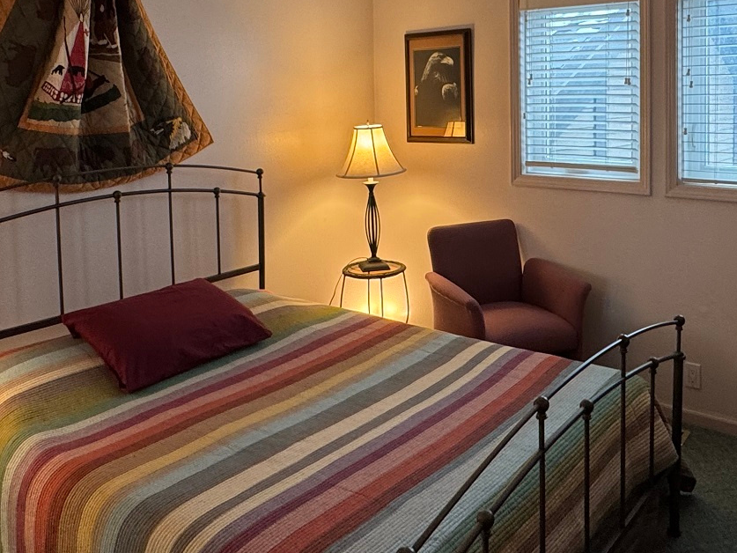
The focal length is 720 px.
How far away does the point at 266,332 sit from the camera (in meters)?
2.98

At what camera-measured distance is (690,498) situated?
9.46 feet

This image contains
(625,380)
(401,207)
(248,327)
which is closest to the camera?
(625,380)

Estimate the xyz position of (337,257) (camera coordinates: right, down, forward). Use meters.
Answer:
(-0.16, -0.15, 4.38)

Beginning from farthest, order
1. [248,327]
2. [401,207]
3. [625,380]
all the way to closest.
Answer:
[401,207], [248,327], [625,380]

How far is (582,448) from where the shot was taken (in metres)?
2.17

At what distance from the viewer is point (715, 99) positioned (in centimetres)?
304

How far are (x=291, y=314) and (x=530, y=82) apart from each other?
67.5 inches

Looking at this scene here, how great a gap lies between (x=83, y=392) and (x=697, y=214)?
101 inches

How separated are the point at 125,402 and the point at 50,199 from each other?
1.02m

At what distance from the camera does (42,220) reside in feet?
10.0

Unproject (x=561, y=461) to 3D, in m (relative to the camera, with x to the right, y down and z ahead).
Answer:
(0.55, 0.49, 2.08)

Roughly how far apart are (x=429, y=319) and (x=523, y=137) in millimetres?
1224

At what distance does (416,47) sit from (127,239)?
1.87m

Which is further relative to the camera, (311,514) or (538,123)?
(538,123)

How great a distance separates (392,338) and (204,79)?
1.55m

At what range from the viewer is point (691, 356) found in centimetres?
337

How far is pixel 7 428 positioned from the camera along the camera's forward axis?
2.39 meters

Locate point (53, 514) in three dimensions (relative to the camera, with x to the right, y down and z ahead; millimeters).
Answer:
(-785, 570, 2122)

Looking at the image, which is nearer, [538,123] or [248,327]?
[248,327]

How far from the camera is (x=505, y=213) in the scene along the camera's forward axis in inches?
153

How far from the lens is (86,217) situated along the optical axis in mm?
3164

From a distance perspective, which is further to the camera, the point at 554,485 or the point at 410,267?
the point at 410,267
